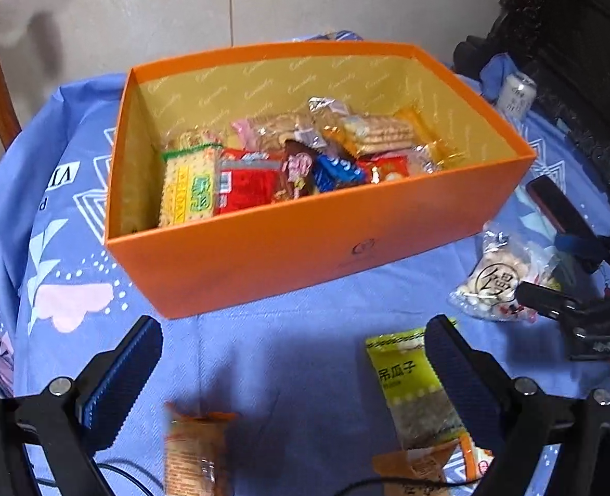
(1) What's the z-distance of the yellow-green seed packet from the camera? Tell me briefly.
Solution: 21.1 centimetres from the camera.
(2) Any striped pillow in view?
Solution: No.
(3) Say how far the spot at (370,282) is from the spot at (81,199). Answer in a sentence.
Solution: It's about 32.2 centimetres.
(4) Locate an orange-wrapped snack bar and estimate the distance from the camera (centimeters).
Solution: (196,470), 16.3 centimetres
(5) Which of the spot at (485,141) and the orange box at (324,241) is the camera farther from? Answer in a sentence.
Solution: The farther one is the spot at (485,141).
